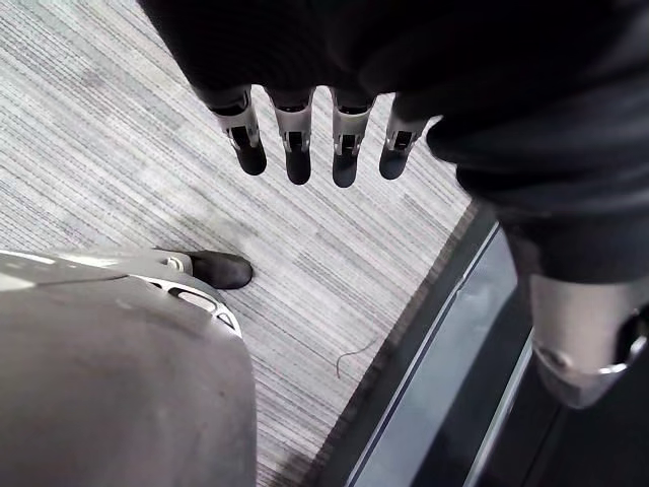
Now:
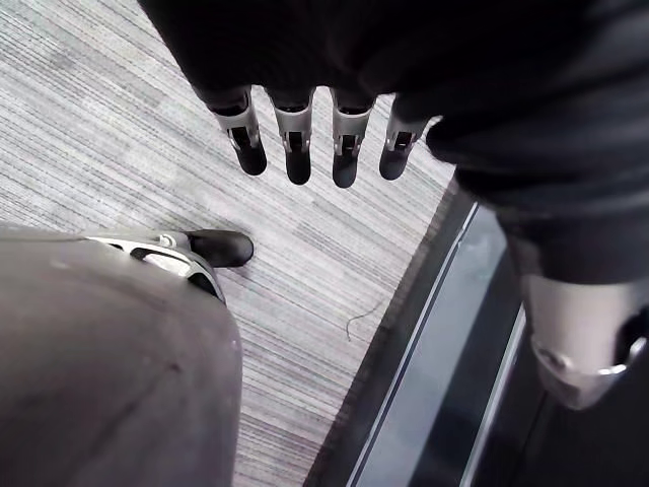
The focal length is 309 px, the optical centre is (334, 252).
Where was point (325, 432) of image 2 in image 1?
[302, 471]
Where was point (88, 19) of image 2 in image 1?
[123, 43]
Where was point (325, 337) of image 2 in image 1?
[313, 370]
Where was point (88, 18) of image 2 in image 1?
[123, 42]
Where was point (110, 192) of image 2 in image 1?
[120, 206]
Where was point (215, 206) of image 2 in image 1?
[220, 229]
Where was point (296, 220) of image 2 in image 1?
[298, 250]
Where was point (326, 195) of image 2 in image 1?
[329, 227]
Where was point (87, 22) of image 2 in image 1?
[122, 46]
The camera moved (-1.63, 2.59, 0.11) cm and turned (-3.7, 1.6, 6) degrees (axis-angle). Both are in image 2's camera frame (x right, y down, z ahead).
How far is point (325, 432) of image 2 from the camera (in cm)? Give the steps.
Same point in image 1: (302, 471)
Lens distortion: small
With the camera's turn undone = (302, 471) rotated by (3.7, -1.6, -6) degrees = (316, 445)
Disparity in y = 445 − 432 = 13 px
Pixels from centre = 445 − 252 = 193 px
Depth = (focal length × move down − pixels from centre × move ahead) ÷ disparity = (309 × 2.59 − 193 × 0.11) ÷ 13 = (800.31 − 21.23) ÷ 13 = 779.08 ÷ 13 = 59.9 cm
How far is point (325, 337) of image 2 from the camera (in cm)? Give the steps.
Same point in image 1: (313, 370)
Lens distortion: small
With the camera's turn undone = (313, 370) rotated by (3.7, -1.6, -6) degrees = (316, 350)
Disparity in y = 350 − 337 = 13 px
Pixels from centre = 350 − 252 = 98 px
Depth = (focal length × move down − pixels from centre × move ahead) ÷ disparity = (309 × 2.59 − 98 × 0.11) ÷ 13 = (800.31 − 10.78) ÷ 13 = 789.53 ÷ 13 = 60.7 cm
